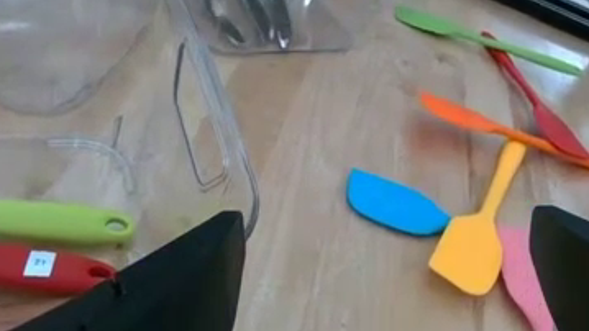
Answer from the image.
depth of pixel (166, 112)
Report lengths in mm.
Approximately 328 millimetres
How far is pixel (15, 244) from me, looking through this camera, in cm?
Approximately 23.4 centimetres
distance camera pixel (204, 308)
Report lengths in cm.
Approximately 8.6 centimetres
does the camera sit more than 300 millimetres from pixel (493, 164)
Yes
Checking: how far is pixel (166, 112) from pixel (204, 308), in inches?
Approximately 10.1 inches
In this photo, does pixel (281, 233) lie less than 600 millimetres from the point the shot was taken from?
Yes
